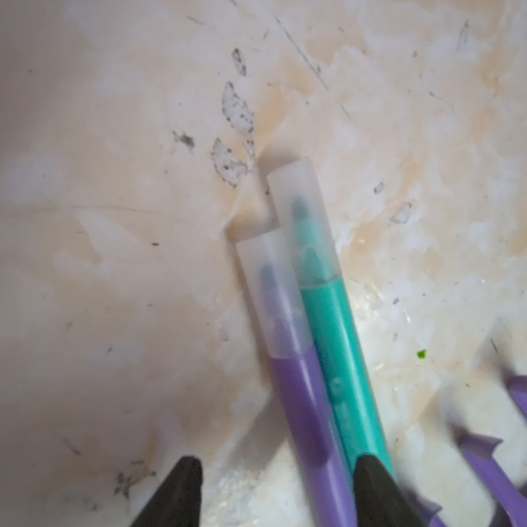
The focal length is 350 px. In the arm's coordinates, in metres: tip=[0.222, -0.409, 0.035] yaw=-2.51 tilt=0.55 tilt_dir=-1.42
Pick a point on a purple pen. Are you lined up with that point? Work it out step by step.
Purple pen: at (303, 402)
Spot straight below the gripper: (257, 440)
Error right in the picture ~ 0.012 m
Error up in the picture ~ 0.015 m
Picture right, in the arm's axes = (cos(yaw), sin(yaw)) = (cos(-2.51), sin(-2.51)) = (-0.807, -0.590)
Picture up, in the arm's axes = (-sin(yaw), cos(yaw)) = (0.590, -0.807)
Move = error right * picture right + error up * picture up = 0.012 * (-0.807, -0.590) + 0.015 * (0.590, -0.807) = (-0.001, -0.019) m
New position = tip + move = (0.222, -0.409) + (-0.001, -0.019) = (0.221, -0.428) m
Length of the move = sqrt((-0.001)**2 + (-0.019)**2) = 0.019 m
Lined up (within 0.02 m)? 0.019 < 0.02, so yes
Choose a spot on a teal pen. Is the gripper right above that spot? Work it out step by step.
Teal pen: at (343, 359)
Spot straight below the gripper: (257, 440)
Error right in the picture ~ 0.024 m
Error up in the picture ~ 0.027 m
Picture right, in the arm's axes = (cos(yaw), sin(yaw)) = (cos(-2.51), sin(-2.51)) = (-0.807, -0.590)
Picture up, in the arm's axes = (-sin(yaw), cos(yaw)) = (0.590, -0.807)
Move = error right * picture right + error up * picture up = 0.024 * (-0.807, -0.590) + 0.027 * (0.590, -0.807) = (-0.003, -0.036) m
New position = tip + move = (0.222, -0.409) + (-0.003, -0.036) = (0.219, -0.445) m
Length of the move = sqrt((-0.003)**2 + (-0.036)**2) = 0.036 m
Lined up (within 0.02 m)? 0.036 >= 0.02, so no
